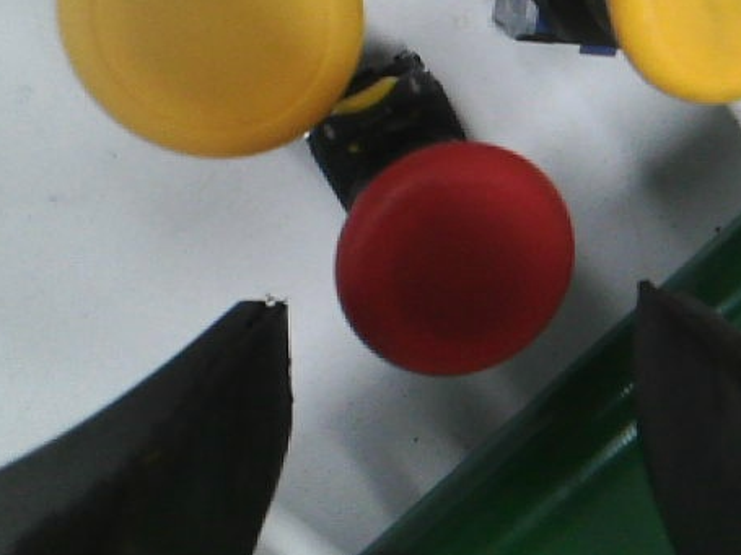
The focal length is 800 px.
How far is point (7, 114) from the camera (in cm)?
17.3
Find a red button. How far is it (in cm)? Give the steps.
Pixel: (455, 246)
Opposite edges: (337, 257), (572, 257)
Apparent size = 572 - 337 = 235 px
Physical size: about 3.7 cm
Distance from the camera = focal length * physical size / apparent size = 800 * 3.7 / 235 = 12.6 cm
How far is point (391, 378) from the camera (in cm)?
21.6
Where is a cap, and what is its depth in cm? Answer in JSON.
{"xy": [212, 2], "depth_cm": 10.4}
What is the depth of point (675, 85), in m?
0.126
